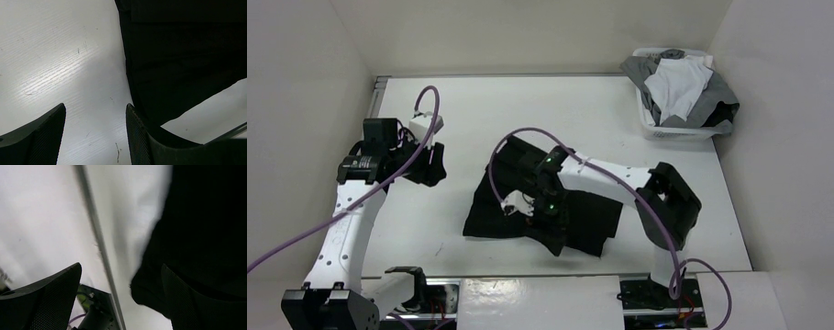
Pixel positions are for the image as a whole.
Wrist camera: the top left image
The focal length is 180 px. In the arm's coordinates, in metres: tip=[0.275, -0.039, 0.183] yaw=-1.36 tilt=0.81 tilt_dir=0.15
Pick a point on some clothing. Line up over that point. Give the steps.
Clothing: pixel (174, 43)
Where the gripper would land: (92, 88)
Gap right in the image ≈ 0.137 m
Gap up in the image ≈ 0.077 m
Image right, in the arm's axes = (cos(yaw), sin(yaw)) = (cos(-1.36), sin(-1.36)) = (0.209, -0.978)
Image up, in the arm's axes = (-sin(yaw), cos(yaw)) = (0.978, 0.209)
Move = gap right × image right + gap up × image up = 0.137 × (0.209, -0.978) + 0.077 × (0.978, 0.209) = (0.104, -0.118) m
Target = tip + move = (0.275, -0.039) + (0.104, -0.118) = (0.379, -0.157) m
Length of the move = √(0.104² + (-0.118)²) = 0.157 m
Already lined up (within 0.02 m)? 0.157 ≥ 0.02, so no
